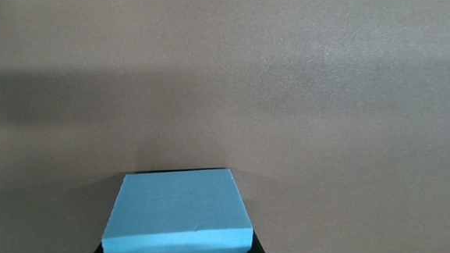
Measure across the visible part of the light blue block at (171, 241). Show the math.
Real size ≈ 6.0 cm
Endpoints: (102, 241), (251, 241)
Apparent size = 251 − 102 = 149 px
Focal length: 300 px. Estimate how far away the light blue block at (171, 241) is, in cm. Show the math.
Depth = focal length × real size / apparent size = 300 × 6.0 / 149 = 12.1 cm
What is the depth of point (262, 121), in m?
0.175
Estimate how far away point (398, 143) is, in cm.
17.7
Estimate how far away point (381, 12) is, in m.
0.164
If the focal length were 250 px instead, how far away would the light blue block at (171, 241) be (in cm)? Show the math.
Depth = focal length × real size / apparent size = 250 × 6.0 / 149 = 10.1 cm
